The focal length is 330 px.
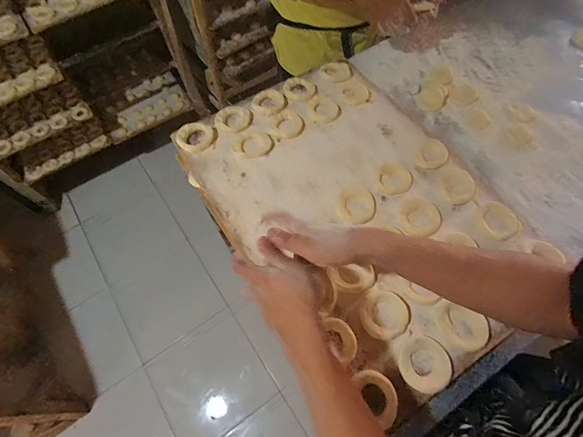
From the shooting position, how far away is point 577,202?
580mm

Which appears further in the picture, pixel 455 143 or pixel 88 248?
pixel 88 248

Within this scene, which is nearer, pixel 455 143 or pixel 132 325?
pixel 455 143

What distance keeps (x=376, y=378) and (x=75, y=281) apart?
1.67 meters

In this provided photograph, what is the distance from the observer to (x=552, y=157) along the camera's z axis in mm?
632

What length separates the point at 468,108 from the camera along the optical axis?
0.68m

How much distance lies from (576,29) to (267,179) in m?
0.87

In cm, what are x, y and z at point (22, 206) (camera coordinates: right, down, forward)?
(-126.2, -5.6, 154.2)

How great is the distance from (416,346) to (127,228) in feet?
5.62

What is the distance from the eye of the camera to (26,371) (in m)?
1.35

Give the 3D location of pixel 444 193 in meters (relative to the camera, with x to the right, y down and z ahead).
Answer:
(0.263, -0.042, 0.563)

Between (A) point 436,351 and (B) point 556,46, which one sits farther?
(B) point 556,46

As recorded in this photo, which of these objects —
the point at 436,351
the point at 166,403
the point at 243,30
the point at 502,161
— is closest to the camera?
the point at 436,351

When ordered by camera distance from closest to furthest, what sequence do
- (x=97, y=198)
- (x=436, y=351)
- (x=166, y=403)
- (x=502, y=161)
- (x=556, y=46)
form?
(x=436, y=351) → (x=502, y=161) → (x=556, y=46) → (x=166, y=403) → (x=97, y=198)

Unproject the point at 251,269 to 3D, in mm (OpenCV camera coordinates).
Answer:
(-52, 65, 420)

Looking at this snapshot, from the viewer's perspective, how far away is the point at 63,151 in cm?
152.7

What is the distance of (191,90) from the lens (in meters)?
1.67

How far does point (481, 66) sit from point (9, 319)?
1.91m

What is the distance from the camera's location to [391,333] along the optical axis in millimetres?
465

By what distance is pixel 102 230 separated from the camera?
173.2 centimetres

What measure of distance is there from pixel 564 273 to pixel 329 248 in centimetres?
25.3

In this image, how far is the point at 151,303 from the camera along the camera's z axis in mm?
1760

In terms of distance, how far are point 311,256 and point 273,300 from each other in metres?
0.07
